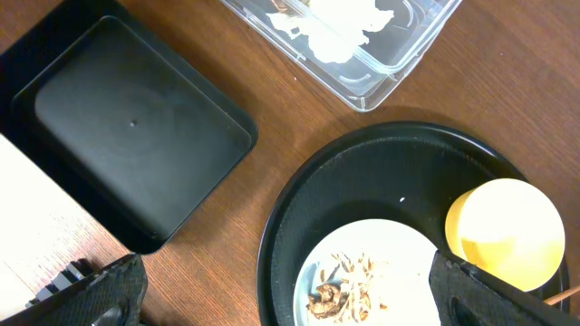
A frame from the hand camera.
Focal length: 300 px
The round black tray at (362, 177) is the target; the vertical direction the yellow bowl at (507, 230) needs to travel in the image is up.
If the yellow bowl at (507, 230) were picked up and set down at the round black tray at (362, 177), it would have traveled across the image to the left.
